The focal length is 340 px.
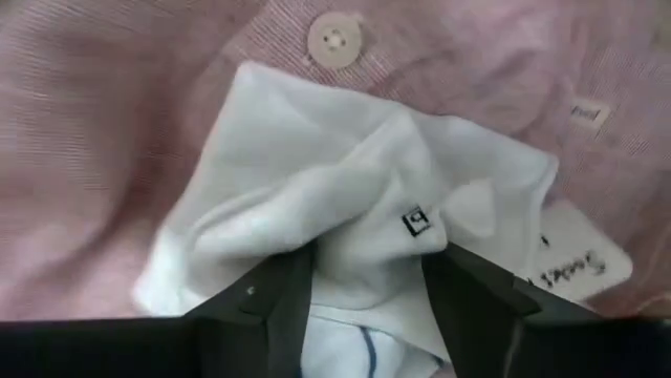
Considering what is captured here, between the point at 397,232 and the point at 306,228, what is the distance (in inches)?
0.97

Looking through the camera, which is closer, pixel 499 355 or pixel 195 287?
pixel 499 355

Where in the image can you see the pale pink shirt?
[125,95]

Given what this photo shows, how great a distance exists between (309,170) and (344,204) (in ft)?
0.042

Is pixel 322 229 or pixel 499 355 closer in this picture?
pixel 499 355

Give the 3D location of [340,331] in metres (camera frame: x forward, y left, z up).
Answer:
(0.100, 0.001, -0.042)

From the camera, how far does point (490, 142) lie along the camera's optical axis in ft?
0.354

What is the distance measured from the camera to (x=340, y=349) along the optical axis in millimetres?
101

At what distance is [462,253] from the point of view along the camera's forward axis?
0.090 meters

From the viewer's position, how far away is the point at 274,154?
9.9 cm

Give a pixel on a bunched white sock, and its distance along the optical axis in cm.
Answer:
(356,200), 9.0 cm

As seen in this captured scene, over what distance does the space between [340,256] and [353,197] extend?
17mm

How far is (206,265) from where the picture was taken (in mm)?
90

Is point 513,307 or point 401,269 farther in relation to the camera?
point 401,269

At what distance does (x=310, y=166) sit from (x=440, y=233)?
41mm

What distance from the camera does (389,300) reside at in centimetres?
10.1

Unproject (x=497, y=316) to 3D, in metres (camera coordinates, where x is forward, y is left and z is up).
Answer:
(0.066, -0.030, -0.025)

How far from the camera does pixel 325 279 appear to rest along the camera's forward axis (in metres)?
0.099

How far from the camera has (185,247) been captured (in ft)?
0.314
